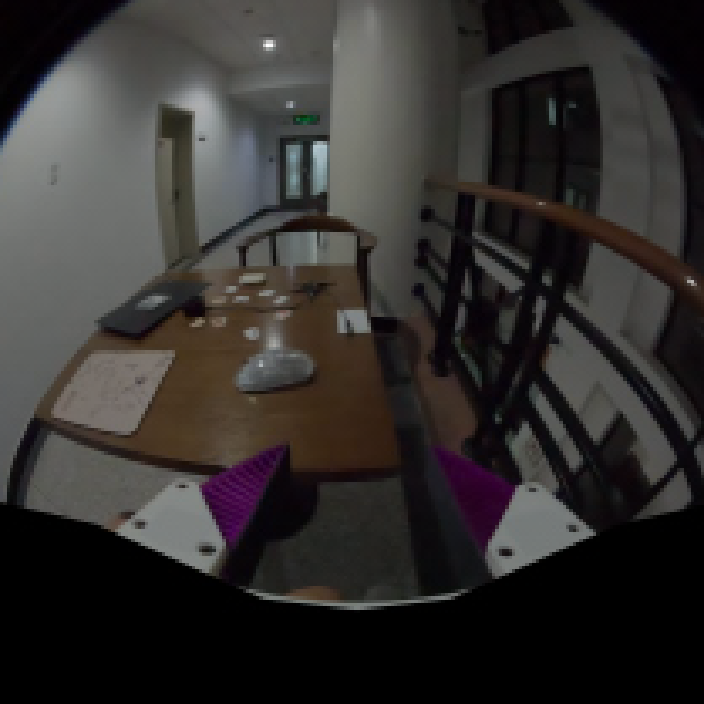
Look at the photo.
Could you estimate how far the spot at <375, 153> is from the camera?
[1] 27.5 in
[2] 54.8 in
2

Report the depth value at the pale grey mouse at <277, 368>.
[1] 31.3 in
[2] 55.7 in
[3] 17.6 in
3

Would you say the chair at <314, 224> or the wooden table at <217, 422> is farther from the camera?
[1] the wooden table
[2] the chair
2

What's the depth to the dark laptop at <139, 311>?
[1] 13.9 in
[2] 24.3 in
2

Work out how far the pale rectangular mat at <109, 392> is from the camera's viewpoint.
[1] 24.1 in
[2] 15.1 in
2

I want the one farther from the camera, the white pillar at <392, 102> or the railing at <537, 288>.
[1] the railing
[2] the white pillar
2

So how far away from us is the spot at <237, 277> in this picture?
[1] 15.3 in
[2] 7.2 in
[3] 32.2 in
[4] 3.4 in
3

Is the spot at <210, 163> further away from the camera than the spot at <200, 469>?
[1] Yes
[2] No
1

